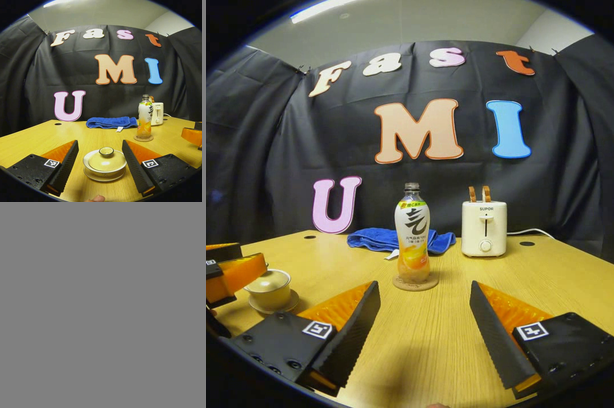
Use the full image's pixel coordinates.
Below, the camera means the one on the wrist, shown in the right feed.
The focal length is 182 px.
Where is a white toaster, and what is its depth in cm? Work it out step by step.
Pixel: (484, 229)
Endpoints: (461, 229), (506, 229)
Size in pixels = 506 - 461 = 45 px
True size ≈ 11.1 cm
Depth = focal length · true size / size in pixels = 182 · 11.1 / 45 = 44.9 cm
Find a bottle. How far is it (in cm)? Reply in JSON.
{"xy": [413, 236], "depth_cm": 27.8}
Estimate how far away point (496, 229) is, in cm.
41.5
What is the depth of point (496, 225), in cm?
41.5
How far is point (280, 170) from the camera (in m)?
0.73
